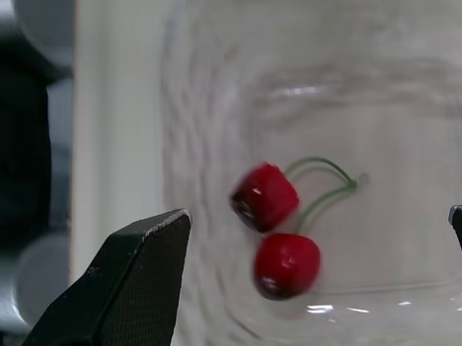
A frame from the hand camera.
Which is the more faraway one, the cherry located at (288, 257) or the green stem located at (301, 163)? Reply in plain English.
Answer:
Seen from the camera, of the cherry located at (288, 257) and the green stem located at (301, 163) the further one is the green stem.
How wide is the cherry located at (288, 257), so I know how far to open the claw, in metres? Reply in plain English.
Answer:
The cherry located at (288, 257) is roughly 0.028 metres across.
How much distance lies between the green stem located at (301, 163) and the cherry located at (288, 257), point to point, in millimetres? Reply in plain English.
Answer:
As the crow flies, the green stem located at (301, 163) to the cherry located at (288, 257) is 48 millimetres.
